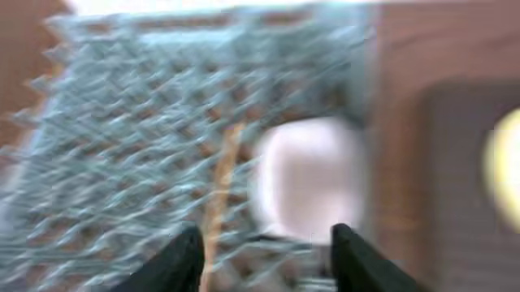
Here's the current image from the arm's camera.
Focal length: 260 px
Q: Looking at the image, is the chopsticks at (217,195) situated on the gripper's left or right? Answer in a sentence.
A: For alignment with the chopsticks at (217,195), the direction of travel is left.
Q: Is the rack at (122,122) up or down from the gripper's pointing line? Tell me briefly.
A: Shift down.
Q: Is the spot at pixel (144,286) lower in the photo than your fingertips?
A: Yes.
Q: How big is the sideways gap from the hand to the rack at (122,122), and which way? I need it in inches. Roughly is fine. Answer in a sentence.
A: The lateral offset of the rack at (122,122) from the gripper fingertips is 8 in left.
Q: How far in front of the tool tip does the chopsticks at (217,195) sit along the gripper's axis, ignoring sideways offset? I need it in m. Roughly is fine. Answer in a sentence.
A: The along-axis distance from the fingertips to the chopsticks at (217,195) works out to 0.20 m.
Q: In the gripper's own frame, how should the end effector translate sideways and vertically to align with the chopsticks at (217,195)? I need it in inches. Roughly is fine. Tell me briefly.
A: Move 2 in left and 5 in down.
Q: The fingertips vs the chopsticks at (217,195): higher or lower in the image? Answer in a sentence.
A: In the image, the fingertips appear lower than the chopsticks at (217,195).
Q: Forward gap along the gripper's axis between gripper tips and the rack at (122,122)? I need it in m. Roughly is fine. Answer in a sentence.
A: The gripper's remaining advance to be level with the rack at (122,122) is 0.30 m.
